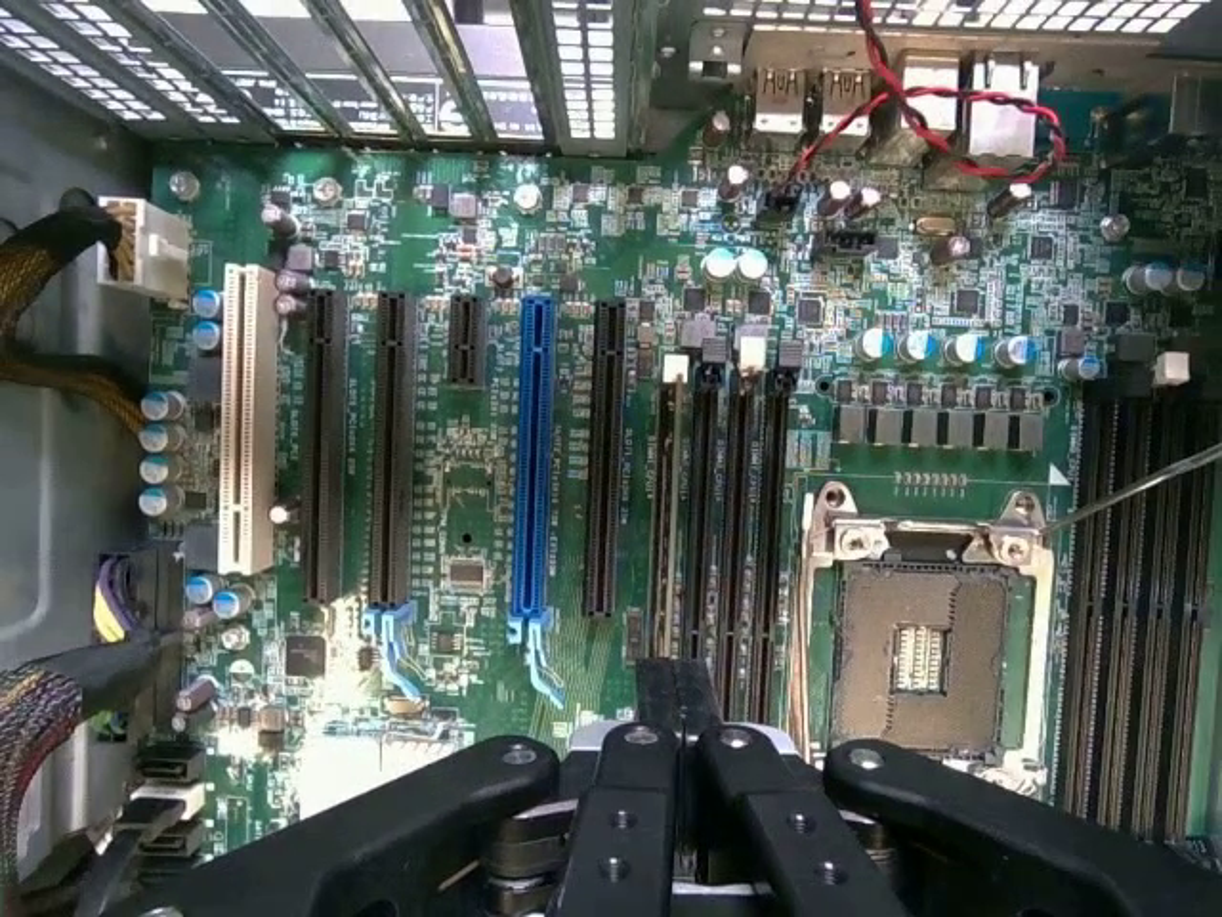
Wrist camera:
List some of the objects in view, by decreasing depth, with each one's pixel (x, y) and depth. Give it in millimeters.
- cylindrical capacitor: [203, 690], 216 mm
- cylindrical capacitor: [235, 600], 213 mm
- cylindrical capacitor: [1138, 279], 213 mm
- black PCIe slot: [610, 323], 212 mm
- blue PCIe slot: [527, 612], 212 mm
- cylindrical capacitor: [167, 499], 212 mm
- cylindrical capacitor: [1075, 369], 211 mm
- cylindrical capacitor: [915, 346], 211 mm
- cylindrical capacitor: [871, 344], 211 mm
- cylindrical capacitor: [963, 348], 211 mm
- cylindrical capacitor: [1018, 350], 210 mm
- black PCIe slot: [396, 312], 210 mm
- cylindrical capacitor: [153, 438], 210 mm
- black PCIe slot: [323, 428], 210 mm
- cylindrical capacitor: [163, 405], 209 mm
- cylindrical capacitor: [951, 249], 206 mm
- cylindrical capacitor: [833, 197], 205 mm
- cylindrical capacitor: [275, 218], 204 mm
- cylindrical capacitor: [1014, 197], 204 mm
- white PCI slot: [251, 325], 202 mm

